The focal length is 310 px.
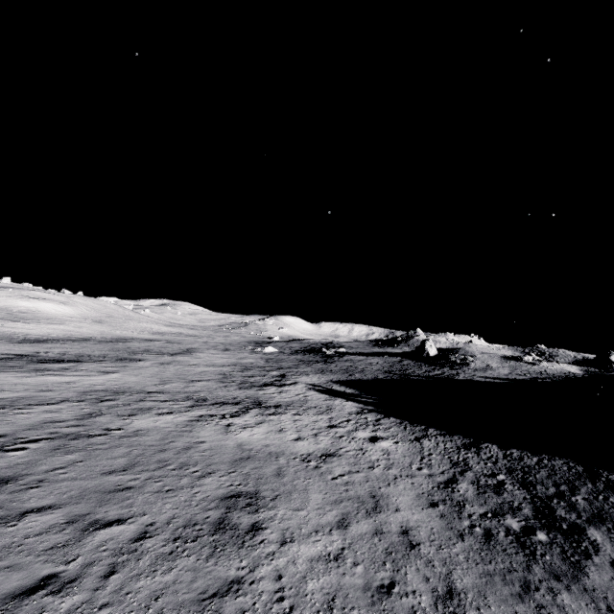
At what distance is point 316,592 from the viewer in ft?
25.2

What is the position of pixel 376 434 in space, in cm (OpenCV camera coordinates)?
(466, 851, 2055)

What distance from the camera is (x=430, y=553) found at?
9594mm

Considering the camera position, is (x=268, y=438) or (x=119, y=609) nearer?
(x=119, y=609)

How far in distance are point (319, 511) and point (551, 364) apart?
56.0 metres

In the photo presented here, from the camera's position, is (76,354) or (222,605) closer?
(222,605)

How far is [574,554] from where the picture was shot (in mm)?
10109

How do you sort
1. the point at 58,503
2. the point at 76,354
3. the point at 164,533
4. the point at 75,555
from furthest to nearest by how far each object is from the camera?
the point at 76,354
the point at 58,503
the point at 164,533
the point at 75,555

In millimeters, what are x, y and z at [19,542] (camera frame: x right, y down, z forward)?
(-7531, 6173, 8047)

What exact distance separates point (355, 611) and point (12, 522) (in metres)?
9.67

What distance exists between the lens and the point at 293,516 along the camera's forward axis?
419 inches

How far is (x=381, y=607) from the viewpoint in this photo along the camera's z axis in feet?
24.5

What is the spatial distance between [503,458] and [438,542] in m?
10.1

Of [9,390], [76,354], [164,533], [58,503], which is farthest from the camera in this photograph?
[76,354]

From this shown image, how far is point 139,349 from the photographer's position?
48781 millimetres

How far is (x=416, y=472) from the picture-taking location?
15336mm

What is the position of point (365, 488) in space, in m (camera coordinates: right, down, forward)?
(2.49, 7.80, 13.16)

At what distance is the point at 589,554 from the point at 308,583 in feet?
31.8

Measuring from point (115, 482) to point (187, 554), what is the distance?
4.89m

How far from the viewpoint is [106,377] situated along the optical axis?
2739 centimetres

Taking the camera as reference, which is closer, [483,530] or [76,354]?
[483,530]

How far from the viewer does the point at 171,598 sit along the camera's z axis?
23.0 ft

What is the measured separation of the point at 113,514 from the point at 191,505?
2.30 meters
